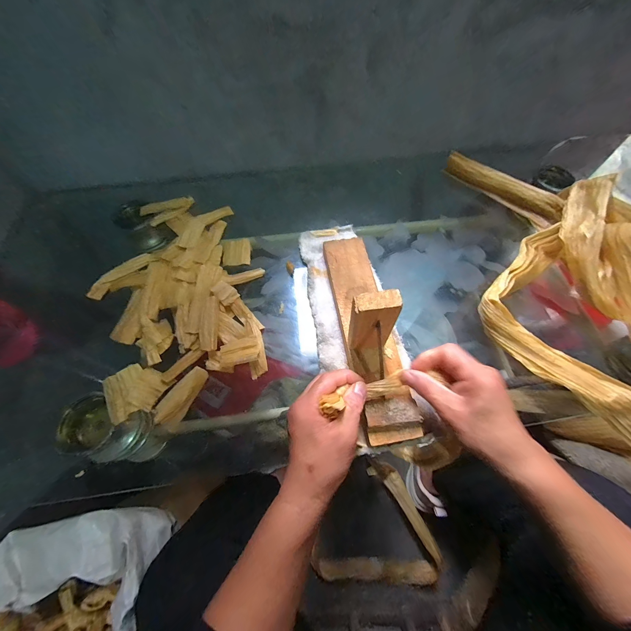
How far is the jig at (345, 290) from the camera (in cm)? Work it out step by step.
Edges: (348, 239), (397, 443)
Real size ≈ 23.6 cm
Size in pixels = √((397 - 348)² + (443 - 239)²) = 210 px
Focal length ≈ 280 px
Depth = focal length · real size / size in pixels = 280 · 23.6 / 210 = 31.5 cm
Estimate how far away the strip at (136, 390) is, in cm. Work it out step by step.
Edges: (107, 409), (171, 385)
Real size ≈ 8.1 cm
Size in pixels = √((171 - 107)² + (409 - 385)²) = 68 px
Depth = focal length · real size / size in pixels = 280 · 8.1 / 68 = 33.4 cm
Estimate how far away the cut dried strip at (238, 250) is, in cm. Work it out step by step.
Edges: (222, 252), (251, 252)
Real size ≈ 4.4 cm
Size in pixels = 251 - 222 = 29 px
Depth = focal length · real size / size in pixels = 280 · 4.4 / 29 = 42.5 cm
